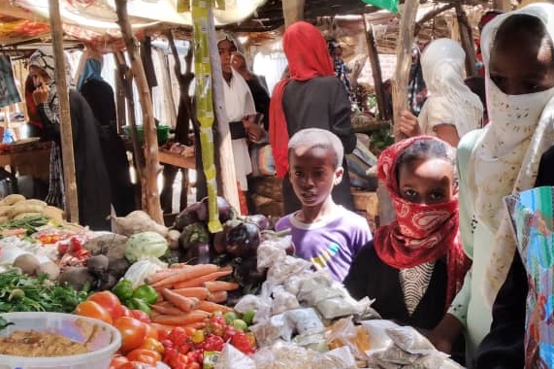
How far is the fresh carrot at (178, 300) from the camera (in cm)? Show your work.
Edges: (159, 291), (195, 306)
Physical size ~ 16.6 cm
Size in the image = sqrt((195 - 159)**2 + (306 - 291)**2) = 39 px
Focal length ~ 740 px
Distance from the camera = focal length * physical size / size in the image = 740 * 16.6 / 39 = 315.0 cm
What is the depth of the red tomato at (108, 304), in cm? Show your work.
Edges: (93, 293), (124, 315)
Physical size ~ 14.9 cm
Size in the image = sqrt((124 - 93)**2 + (315 - 293)**2) = 38 px
Distance from the camera = focal length * physical size / size in the image = 740 * 14.9 / 38 = 290.2 cm
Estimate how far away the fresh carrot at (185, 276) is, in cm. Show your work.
Edges: (152, 286), (215, 265)
Physical size ~ 29.7 cm
Size in the image = sqrt((215 - 152)**2 + (286 - 265)**2) = 66 px
Distance from the camera = focal length * physical size / size in the image = 740 * 29.7 / 66 = 333.0 cm
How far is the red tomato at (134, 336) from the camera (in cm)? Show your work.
Edges: (127, 316), (127, 352)
Physical size ~ 13.3 cm
Size in the image = 352 - 316 = 36 px
Distance from the camera = focal length * physical size / size in the image = 740 * 13.3 / 36 = 273.4 cm
